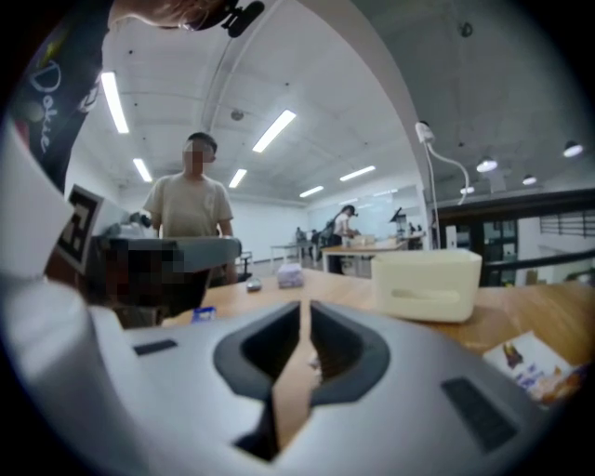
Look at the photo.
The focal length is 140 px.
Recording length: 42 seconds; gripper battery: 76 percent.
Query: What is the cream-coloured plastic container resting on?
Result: A wooden table.
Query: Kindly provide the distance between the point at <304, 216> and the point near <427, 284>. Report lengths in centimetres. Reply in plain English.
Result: About 705 centimetres, straight-line.
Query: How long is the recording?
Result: 42 seconds
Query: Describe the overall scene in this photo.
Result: A fisheye view looks past a gripper with dark jaws toward a wooden table in a bright, white-walled room. A person in a light T-shirt stands on the left, and someone else is at another table in the background. Long strip lights shine from the ceiling.
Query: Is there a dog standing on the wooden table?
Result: No, there is no dog.
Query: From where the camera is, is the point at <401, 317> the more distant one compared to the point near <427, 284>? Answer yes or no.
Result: Yes.
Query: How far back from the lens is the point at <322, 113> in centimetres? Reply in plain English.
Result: Approximately 255 centimetres.
